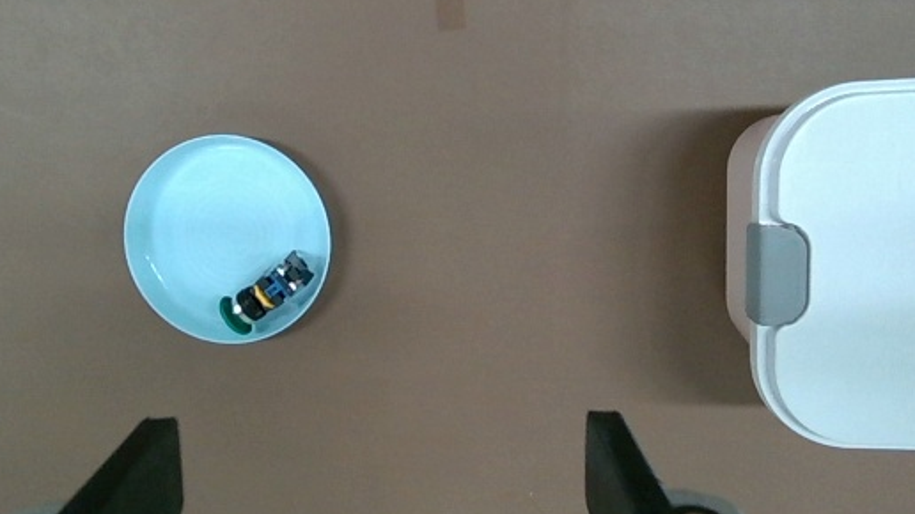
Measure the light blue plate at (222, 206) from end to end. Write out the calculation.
True size ≈ 18.3 cm
Edge pixels: (227, 135), (227, 342)
Size in the image = 342 - 135 = 207 px
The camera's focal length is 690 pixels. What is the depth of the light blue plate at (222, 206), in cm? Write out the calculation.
Depth = focal length * true size / size in the image = 690 * 18.3 / 207 = 61.0 cm
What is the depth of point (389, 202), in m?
0.60
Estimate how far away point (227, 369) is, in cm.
62.7
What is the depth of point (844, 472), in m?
0.59
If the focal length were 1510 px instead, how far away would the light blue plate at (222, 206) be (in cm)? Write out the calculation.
Depth = focal length * true size / size in the image = 1510 * 18.3 / 207 = 133.5 cm
